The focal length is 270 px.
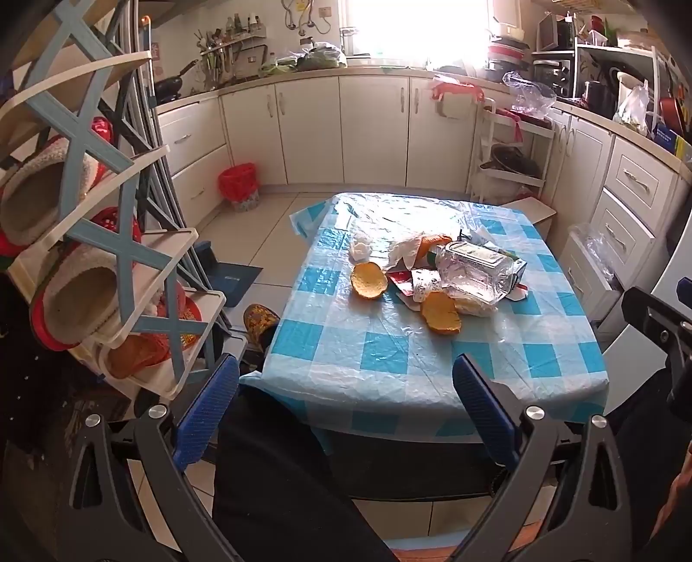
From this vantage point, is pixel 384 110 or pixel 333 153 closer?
pixel 384 110

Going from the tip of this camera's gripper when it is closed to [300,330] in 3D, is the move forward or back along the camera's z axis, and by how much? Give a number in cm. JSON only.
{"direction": "forward", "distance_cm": 21.1}

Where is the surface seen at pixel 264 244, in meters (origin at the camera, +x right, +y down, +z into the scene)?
(-0.389, -0.178, 1.251)

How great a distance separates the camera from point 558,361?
0.268 meters

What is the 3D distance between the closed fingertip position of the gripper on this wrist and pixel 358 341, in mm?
203

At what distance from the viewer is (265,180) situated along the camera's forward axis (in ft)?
5.206

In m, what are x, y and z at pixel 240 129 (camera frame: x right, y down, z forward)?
(-0.635, -0.931, 1.354)

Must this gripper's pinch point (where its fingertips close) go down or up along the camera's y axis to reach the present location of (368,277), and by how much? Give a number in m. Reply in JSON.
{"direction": "up", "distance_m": 0.040}

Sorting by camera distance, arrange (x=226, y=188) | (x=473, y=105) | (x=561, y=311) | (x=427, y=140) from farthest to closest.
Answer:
1. (x=226, y=188)
2. (x=427, y=140)
3. (x=473, y=105)
4. (x=561, y=311)

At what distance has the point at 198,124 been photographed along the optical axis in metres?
1.120

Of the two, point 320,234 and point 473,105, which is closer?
point 320,234

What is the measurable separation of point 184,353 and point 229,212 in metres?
1.308

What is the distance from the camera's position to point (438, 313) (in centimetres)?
33.9

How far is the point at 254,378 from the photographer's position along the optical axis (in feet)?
0.977

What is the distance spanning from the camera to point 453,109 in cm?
101.7

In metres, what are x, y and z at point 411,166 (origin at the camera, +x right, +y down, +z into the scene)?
(0.382, -0.652, 1.379)

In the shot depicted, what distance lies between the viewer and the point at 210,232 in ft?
4.481

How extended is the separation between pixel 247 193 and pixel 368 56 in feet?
4.146

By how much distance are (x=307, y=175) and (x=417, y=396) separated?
1.520 meters

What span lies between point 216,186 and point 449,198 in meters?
1.400

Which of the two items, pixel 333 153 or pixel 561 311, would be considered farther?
pixel 333 153

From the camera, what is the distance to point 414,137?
1259 mm

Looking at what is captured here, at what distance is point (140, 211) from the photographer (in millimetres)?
394

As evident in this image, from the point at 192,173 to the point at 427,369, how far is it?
56.45 inches

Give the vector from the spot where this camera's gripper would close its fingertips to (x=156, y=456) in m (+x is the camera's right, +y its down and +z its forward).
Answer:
(-0.048, 0.010, -0.086)

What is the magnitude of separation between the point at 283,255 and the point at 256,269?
14.5 cm

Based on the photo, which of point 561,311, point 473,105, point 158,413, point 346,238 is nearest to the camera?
point 158,413
